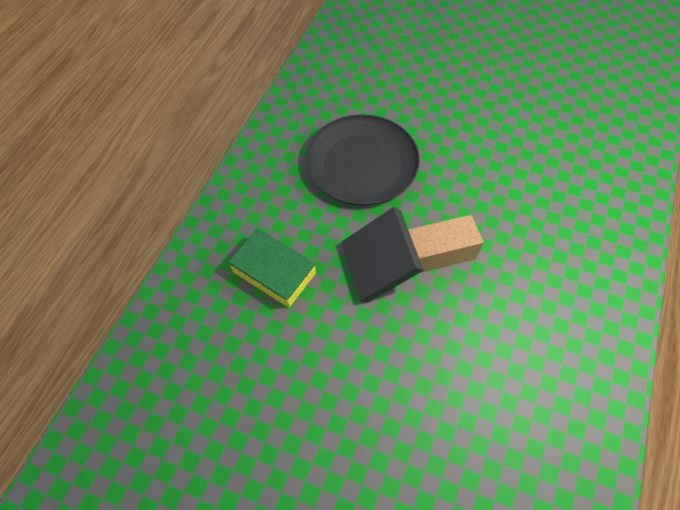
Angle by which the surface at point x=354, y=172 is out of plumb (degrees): 90 degrees
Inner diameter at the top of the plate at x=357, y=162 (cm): 16 cm
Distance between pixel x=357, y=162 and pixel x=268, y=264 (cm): 21 cm
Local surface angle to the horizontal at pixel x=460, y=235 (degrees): 0 degrees
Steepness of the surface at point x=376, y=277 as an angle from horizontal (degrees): 40 degrees
